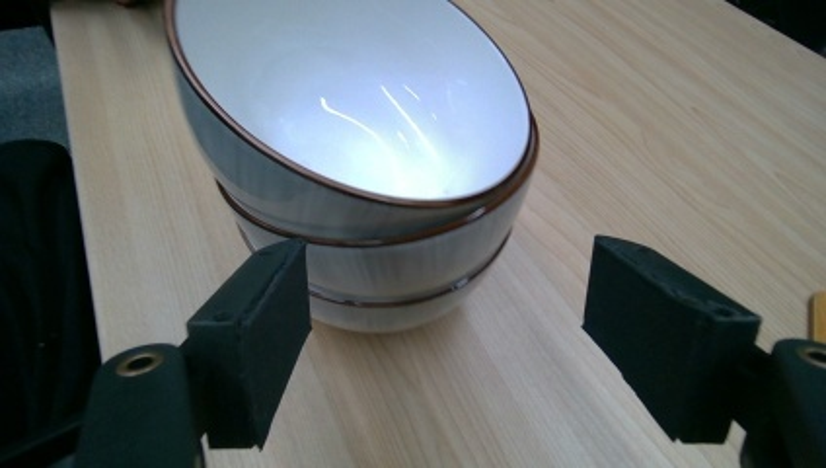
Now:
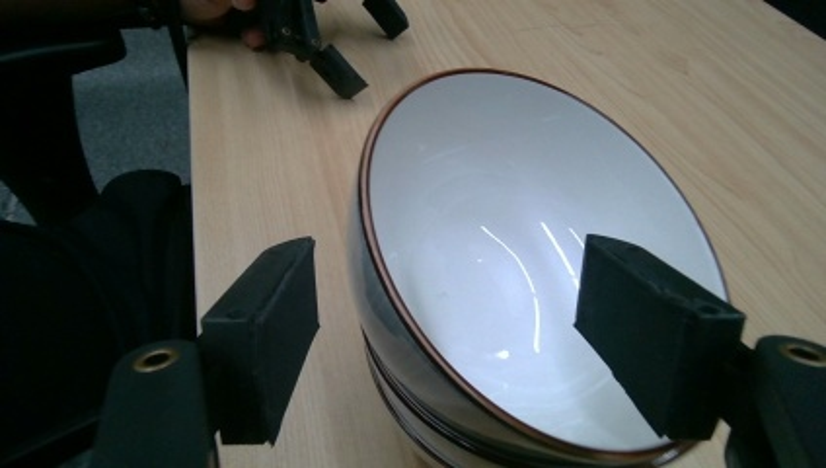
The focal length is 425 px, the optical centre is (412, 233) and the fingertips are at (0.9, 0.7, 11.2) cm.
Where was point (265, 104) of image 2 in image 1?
[144, 56]
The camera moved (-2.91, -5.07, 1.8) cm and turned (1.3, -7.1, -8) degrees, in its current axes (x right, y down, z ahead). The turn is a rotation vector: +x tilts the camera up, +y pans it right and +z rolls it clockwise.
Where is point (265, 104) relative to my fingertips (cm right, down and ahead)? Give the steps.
In image 1: (144, 56)
Lens distortion: small
With the camera's turn undone = (144, 56) rotated by (-1.3, 7.1, 8) degrees = (238, 48)
Parallax in y = 48 - 104 = -56 px
Pixels from centre = 48 - 233 = -185 px
Depth = (focal length * move down - pixels from centre * move ahead) / parallax = (425 * (-5.07) - (-185) * 1.8) / (-56) = (-2154.75 - (-333)) / (-56) = -1821.75 / (-56) = 32.5 cm
Right of the camera = (x - centre x) * depth / focal length = (265 - 412) * 32.5 / 425 = -11.2 cm
Down from the camera = (y - centre y) * depth / focal length = (104 - 233) * 32.5 / 425 = -9.9 cm
From the fingertips = (right, down, depth) - fingertips = (-11.2, -9.9, 32.5) - (0.9, 0.7, 11.2) = (-12.1, -10.6, 21.3) cm
Would closing now pinch that exact spot? no
